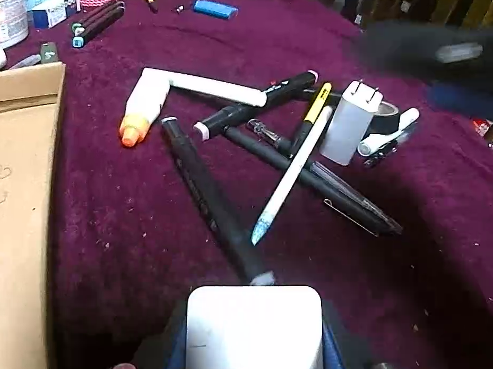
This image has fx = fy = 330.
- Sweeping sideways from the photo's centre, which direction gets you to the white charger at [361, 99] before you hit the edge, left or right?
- right
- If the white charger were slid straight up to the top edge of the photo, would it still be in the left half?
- no
